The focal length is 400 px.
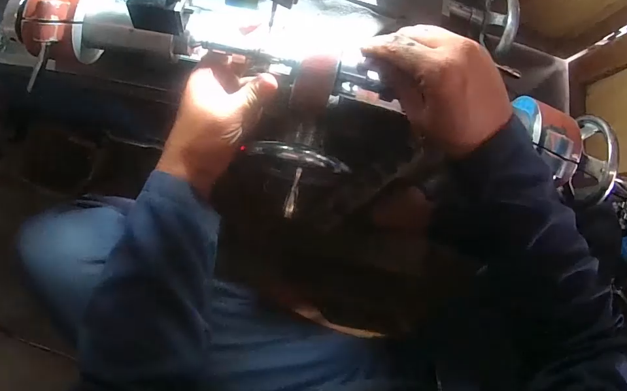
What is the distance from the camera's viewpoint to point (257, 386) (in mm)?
338

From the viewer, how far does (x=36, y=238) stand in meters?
0.344

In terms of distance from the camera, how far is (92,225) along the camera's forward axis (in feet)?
1.198

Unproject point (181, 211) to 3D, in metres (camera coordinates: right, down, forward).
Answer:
(-0.114, 0.014, 0.337)

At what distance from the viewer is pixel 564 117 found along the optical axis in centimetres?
34.0

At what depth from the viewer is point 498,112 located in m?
0.274

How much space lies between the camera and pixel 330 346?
441 millimetres

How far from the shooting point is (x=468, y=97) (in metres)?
0.262

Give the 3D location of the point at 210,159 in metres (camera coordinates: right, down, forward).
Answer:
(-0.088, -0.031, 0.336)

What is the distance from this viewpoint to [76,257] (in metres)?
0.336

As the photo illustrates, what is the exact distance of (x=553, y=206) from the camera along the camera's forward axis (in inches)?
11.12

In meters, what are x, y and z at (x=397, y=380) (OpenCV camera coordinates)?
(0.094, 0.194, 0.388)
